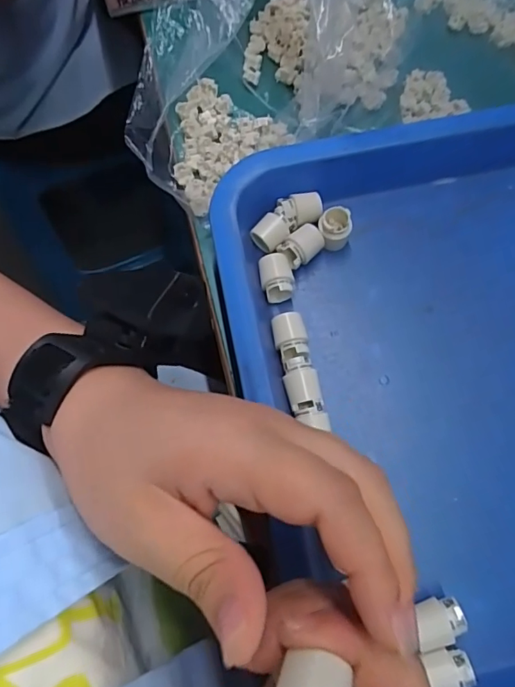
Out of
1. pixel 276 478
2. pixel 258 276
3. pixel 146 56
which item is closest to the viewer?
pixel 276 478

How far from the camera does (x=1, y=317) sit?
0.25 m

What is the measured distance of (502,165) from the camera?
1.140 ft

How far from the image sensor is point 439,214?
13.42 inches

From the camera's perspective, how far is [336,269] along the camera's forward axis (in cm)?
32.9

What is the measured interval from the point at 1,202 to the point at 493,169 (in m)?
0.66

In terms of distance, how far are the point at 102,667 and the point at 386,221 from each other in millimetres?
292

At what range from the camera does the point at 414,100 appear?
14.53 inches

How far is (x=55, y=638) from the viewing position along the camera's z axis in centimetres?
15.6

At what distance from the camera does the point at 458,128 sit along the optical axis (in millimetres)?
323

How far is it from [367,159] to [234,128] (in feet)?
0.34

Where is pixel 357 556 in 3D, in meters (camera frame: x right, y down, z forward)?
(0.027, 0.057, 0.137)

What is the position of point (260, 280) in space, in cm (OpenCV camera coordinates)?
(0.2, -4.1, 31.8)

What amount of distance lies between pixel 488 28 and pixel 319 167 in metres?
0.22

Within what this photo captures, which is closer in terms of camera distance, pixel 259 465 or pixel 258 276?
pixel 259 465

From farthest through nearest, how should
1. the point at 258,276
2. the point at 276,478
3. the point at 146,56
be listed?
the point at 146,56 > the point at 258,276 > the point at 276,478

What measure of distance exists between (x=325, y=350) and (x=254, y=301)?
56 mm

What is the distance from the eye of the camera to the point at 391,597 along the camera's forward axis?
0.14m

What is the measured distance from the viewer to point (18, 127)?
569 mm

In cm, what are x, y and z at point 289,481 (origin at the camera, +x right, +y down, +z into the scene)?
(0.9, 3.9, 14.5)

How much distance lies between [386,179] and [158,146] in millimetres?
163

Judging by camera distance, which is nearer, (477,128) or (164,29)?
(477,128)

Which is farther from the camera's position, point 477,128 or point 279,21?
point 279,21
